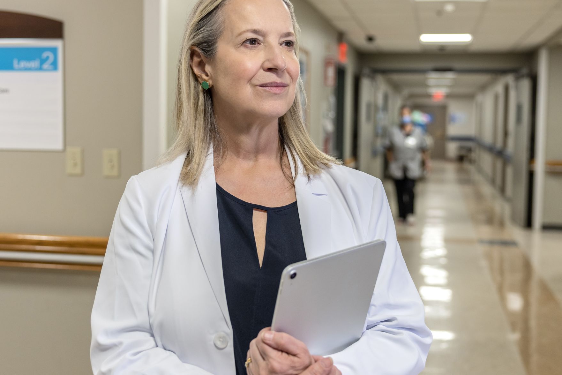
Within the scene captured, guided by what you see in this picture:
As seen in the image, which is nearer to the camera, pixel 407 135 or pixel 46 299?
pixel 46 299

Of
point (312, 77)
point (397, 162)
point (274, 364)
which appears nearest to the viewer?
point (274, 364)

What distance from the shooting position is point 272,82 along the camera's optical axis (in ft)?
3.97

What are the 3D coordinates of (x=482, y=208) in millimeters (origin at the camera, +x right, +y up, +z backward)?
(3501, -366, -11559)

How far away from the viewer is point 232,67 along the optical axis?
1215 millimetres

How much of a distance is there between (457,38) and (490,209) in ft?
11.8

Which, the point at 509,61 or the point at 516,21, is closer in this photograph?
the point at 516,21

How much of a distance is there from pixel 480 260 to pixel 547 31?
3131mm

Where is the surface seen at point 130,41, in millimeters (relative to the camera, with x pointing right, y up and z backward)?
(-686, 664, -2974)

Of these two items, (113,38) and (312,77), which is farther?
(312,77)

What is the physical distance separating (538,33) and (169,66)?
6692mm

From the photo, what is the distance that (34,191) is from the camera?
10.2ft

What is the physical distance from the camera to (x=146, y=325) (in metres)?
1.17

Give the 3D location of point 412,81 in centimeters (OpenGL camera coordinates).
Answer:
(360, 290, -1815)

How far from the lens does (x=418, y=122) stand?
16807mm

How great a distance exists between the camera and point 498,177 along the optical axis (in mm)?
14569

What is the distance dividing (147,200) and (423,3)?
566cm

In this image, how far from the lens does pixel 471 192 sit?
1441 centimetres

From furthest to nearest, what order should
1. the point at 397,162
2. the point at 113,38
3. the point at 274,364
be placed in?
the point at 397,162, the point at 113,38, the point at 274,364

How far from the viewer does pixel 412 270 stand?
646 centimetres

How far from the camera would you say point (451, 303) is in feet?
17.8

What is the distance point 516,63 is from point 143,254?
1063 centimetres

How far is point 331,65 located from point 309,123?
48.6 inches
